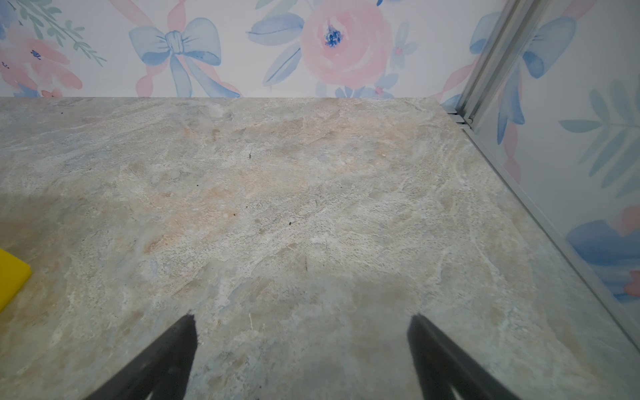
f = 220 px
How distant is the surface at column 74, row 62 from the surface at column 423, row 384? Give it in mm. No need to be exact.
596mm
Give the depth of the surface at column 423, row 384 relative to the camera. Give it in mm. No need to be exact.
84mm
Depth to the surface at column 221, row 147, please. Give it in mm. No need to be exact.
309mm
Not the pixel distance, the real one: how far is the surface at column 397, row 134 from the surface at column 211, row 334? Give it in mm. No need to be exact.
319mm
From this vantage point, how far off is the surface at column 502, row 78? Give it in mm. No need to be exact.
353mm
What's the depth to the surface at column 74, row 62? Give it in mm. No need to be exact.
379mm
